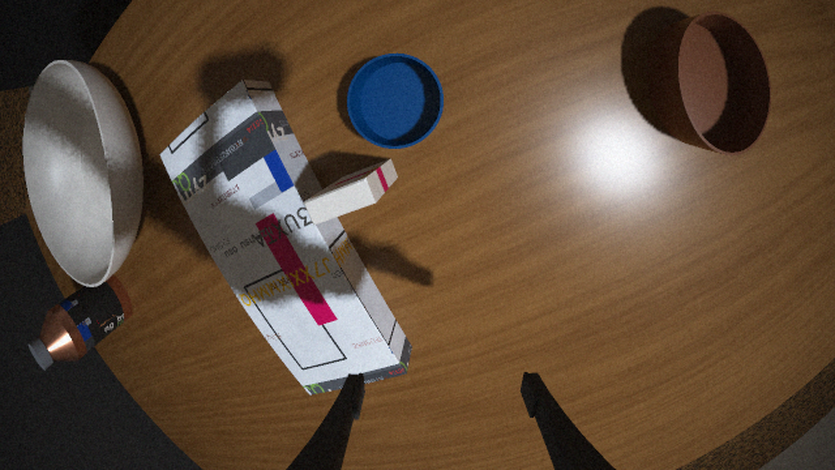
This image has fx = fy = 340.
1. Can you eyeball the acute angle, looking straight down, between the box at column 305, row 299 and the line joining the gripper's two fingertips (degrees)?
64
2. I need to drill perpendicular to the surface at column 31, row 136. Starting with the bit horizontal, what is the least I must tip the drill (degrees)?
7
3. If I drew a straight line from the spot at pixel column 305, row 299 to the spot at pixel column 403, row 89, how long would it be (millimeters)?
138
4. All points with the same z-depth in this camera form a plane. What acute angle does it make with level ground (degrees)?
22
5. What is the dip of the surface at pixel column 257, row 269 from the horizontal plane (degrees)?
0
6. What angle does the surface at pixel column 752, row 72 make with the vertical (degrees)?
1
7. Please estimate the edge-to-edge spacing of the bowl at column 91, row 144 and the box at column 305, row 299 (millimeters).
27
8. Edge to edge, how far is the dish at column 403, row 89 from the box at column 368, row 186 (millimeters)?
9
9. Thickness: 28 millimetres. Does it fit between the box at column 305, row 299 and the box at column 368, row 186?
No
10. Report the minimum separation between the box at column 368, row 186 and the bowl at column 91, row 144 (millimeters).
149
